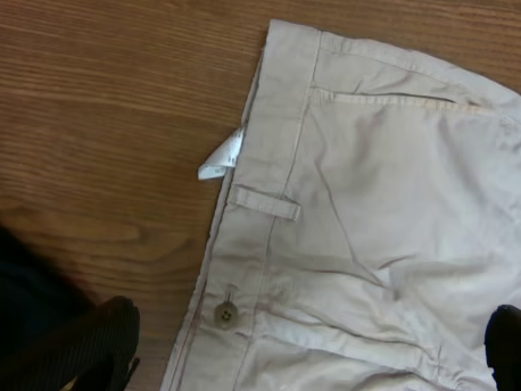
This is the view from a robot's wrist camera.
- I need to center on the black garment seen at (26, 299). Shift left or right? Reply in plain English.
- For the black garment seen at (26, 299), it's left.
- how far forward must the claw go to be level with the beige garment seen at (426, 204)
Reply in plain English.
- 199 mm forward.
- What's the sideways correction so the jaws line up with the beige garment seen at (426, 204)? Reply in plain English.
- 92 mm right or so.
- How far must the end effector move forward until its tips are level with the black garment seen at (26, 299)? Reply in plain English.
- Around 116 mm to go.
